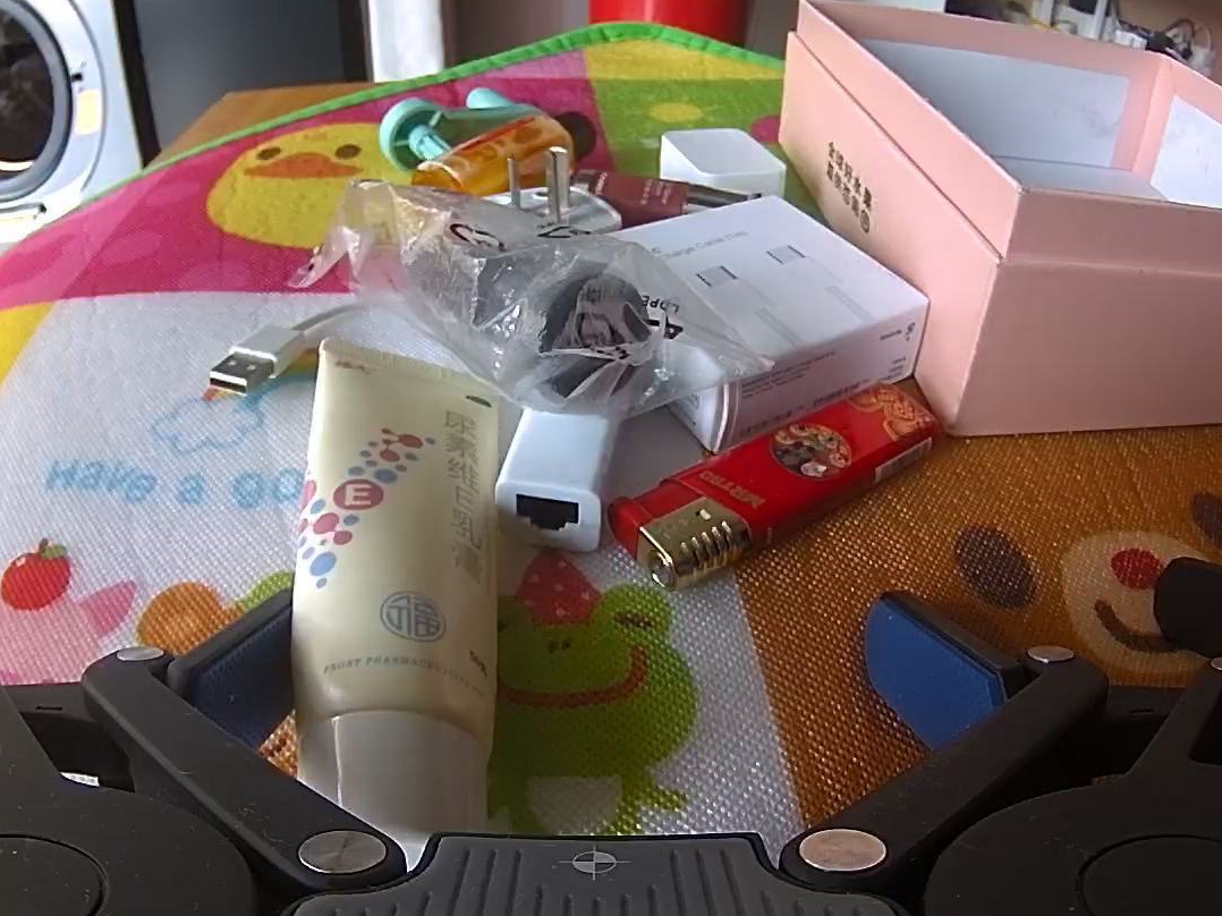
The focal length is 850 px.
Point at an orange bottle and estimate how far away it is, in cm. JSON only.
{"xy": [493, 158], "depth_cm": 25.5}
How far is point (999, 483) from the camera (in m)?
0.178
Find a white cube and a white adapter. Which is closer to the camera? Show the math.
White cube: at (720, 163), depth ≈ 28.2 cm
White adapter: at (550, 475), depth ≈ 15.9 cm
Compare the depths: 15.9 < 28.2
Answer: white adapter
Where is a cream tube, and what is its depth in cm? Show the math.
Pixel: (397, 560)
Opposite edges: (293, 593), (496, 596)
Span in the image = sqrt((496 - 293)^2 + (596 - 593)^2) = 203 px
Actual span ≈ 2.9 cm
Distance from the camera = focal length * actual span / span in the image = 850 * 2.9 / 203 = 12.1 cm
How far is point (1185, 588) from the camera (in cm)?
11.8
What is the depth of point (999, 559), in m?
0.158
